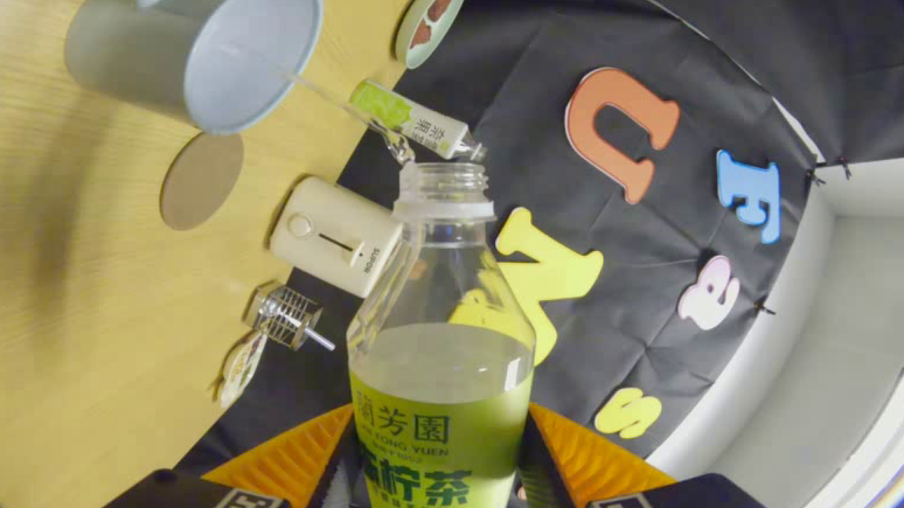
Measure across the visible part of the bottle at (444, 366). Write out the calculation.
Physical size: about 5.4 cm
Endpoints: (349, 366), (532, 366)
Apparent size = 532 - 349 = 183 px
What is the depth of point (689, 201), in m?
0.81
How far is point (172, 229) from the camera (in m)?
0.23
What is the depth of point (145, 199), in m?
0.18
